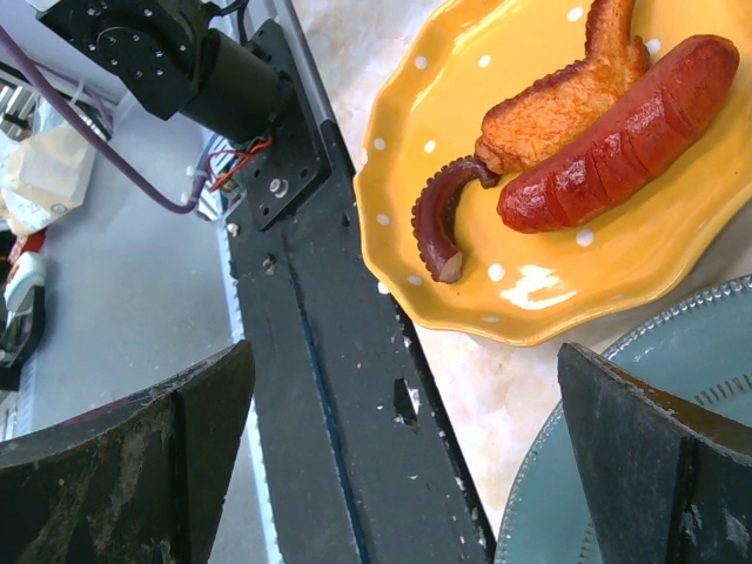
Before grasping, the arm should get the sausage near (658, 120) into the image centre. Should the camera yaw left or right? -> Right
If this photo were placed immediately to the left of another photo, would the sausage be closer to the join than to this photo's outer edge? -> Yes
